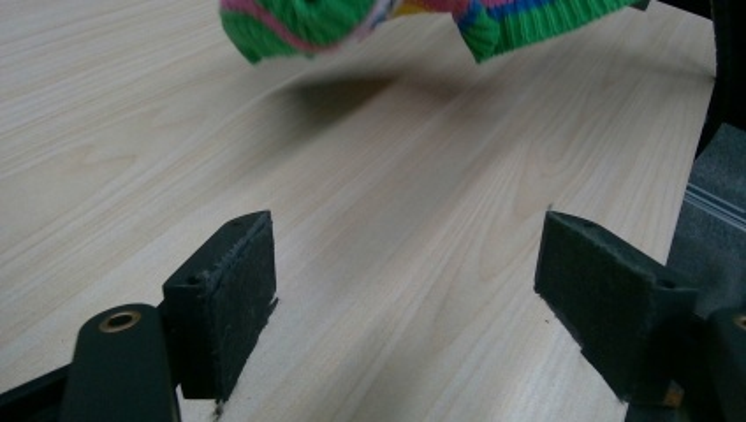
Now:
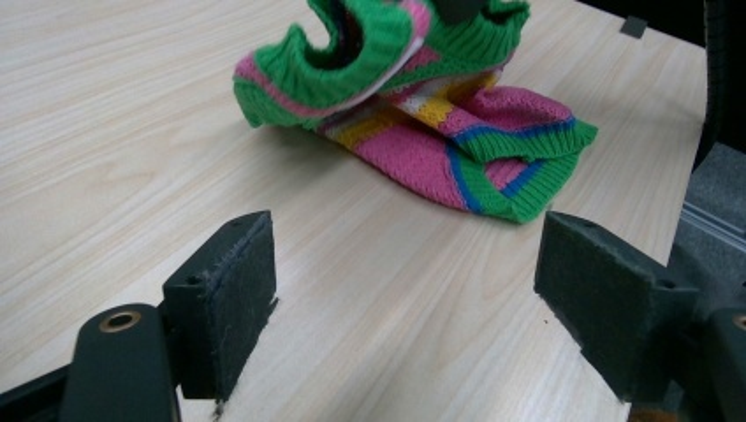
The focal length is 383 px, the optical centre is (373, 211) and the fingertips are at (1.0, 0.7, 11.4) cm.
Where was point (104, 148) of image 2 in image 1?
[82, 130]
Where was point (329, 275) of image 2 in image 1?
[320, 258]
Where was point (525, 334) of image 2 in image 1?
[523, 317]
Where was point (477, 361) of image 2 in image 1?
[474, 345]
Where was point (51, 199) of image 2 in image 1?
[26, 184]
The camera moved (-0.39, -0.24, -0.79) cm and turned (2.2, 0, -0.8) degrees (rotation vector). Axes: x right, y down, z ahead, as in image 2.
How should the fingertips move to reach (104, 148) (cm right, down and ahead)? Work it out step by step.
Match in image 1: (82, 130)
Lens distortion: small
Without the rotation = (82, 130) rotated by (-2.2, 0, 0.8) degrees = (85, 141)
Disparity in x = 85 - 104 = -19 px
Pixels from centre = 85 - 373 = -288 px
Depth = (focal length × move right - pixels from centre × move ahead) / disparity = (383 × (-0.39) - (-288) × (-0.79)) / (-19) = (-149.37 - 227.52) / (-19) = -376.89 / (-19) = 19.8 cm
Right of the camera = (x - centre x) × depth / focal length = (104 - 373) × 19.8 / 383 = -13.9 cm
Down from the camera = (y - centre y) × depth / focal length = (148 - 211) × 19.8 / 383 = -3.3 cm
From the fingertips = (right, down, depth) - fingertips = (-13.9, -3.3, 19.8) - (1.0, 0.7, 11.4) = (-14.9, -4.0, 8.4) cm
Would the fingertips close on that exact spot? no
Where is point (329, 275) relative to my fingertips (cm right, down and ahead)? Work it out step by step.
Match in image 1: (320, 258)
Lens distortion: small, but there's too little parallax to triangulate reliably
Depth by eye ≈ 17.4 cm
Right of the camera = (x - centre x) × depth / focal length = (329 - 373) × 17.4 / 383 = -2.0 cm
Down from the camera = (y - centre y) × depth / focal length = (275 - 211) × 17.4 / 383 = 2.9 cm
From the fingertips = (right, down, depth) - fingertips = (-2.0, 2.9, 17.4) - (1.0, 0.7, 11.4) = (-3.0, 2.2, 6.0) cm
Would the fingertips close on that exact spot? no
